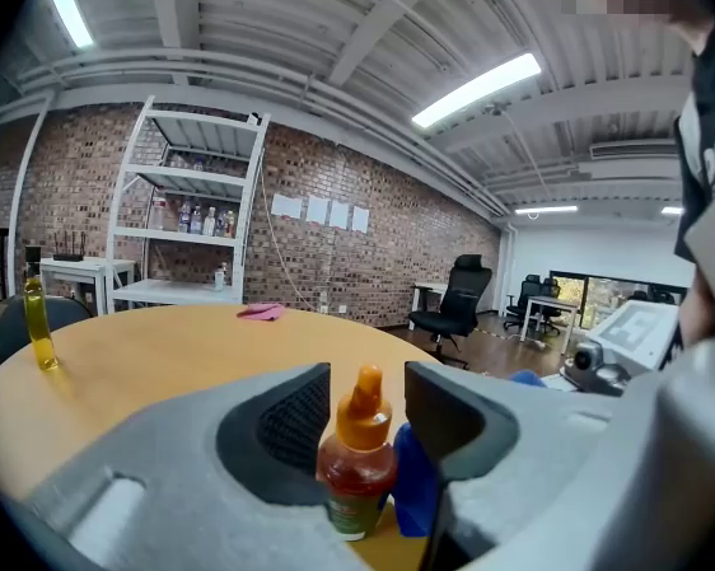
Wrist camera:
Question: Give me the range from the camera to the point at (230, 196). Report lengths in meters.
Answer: 1.545

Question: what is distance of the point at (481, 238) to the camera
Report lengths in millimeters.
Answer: 3981

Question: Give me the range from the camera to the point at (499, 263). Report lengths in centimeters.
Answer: 459.5

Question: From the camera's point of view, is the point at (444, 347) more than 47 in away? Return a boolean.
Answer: True

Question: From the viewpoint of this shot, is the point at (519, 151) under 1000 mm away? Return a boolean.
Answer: False

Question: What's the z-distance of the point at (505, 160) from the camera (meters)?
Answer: 2.308

